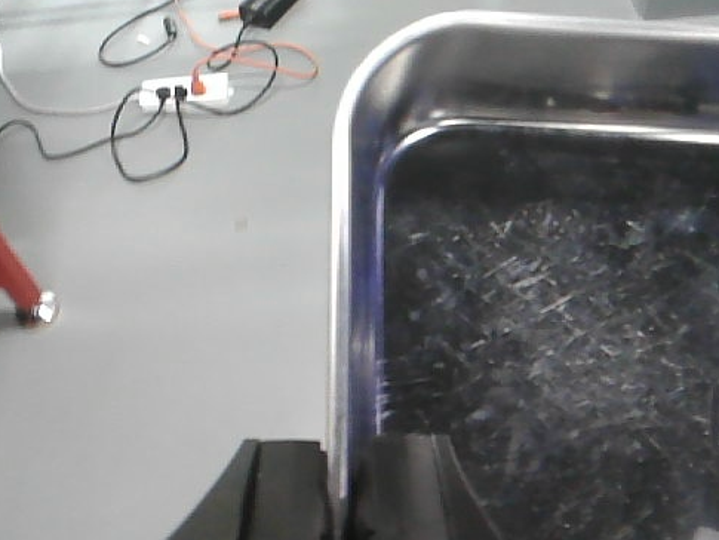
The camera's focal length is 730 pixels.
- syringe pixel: not found
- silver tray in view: yes
